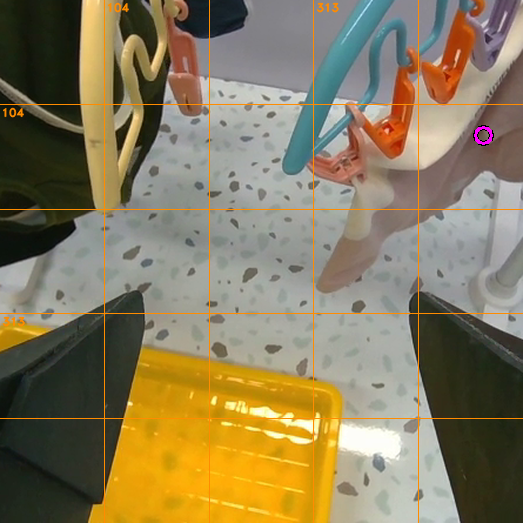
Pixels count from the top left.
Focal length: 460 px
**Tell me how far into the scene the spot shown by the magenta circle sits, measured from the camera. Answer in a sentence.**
In camera coordinates, the spot shown by the magenta circle has a depth of 0.416 m.

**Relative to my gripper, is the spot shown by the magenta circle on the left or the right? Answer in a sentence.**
To reach the spot shown by the magenta circle, the hand has to go right.

